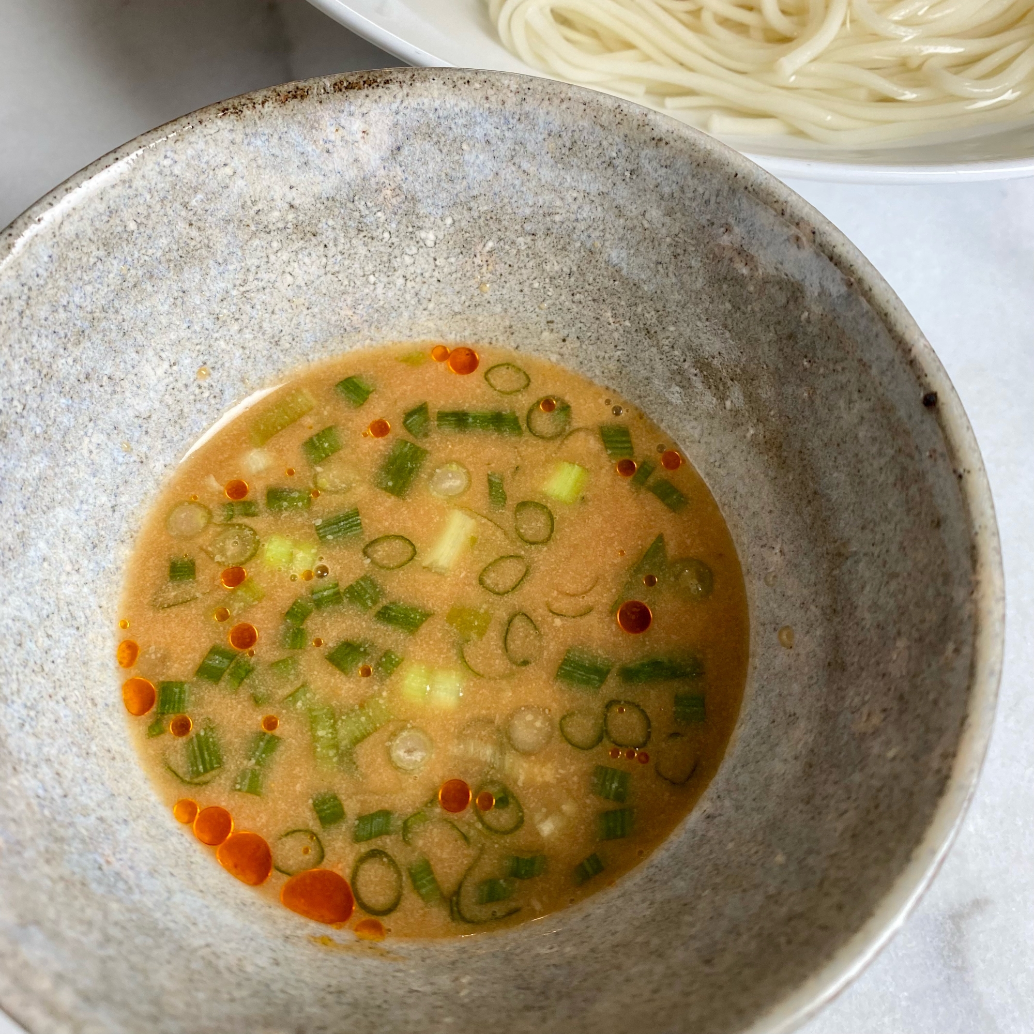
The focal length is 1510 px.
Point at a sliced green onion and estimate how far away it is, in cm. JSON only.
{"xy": [660, 669], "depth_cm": 23.3}
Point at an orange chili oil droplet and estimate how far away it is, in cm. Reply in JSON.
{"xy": [318, 895], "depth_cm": 21.8}
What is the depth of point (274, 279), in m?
0.242
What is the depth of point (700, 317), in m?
0.235
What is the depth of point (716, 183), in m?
0.219
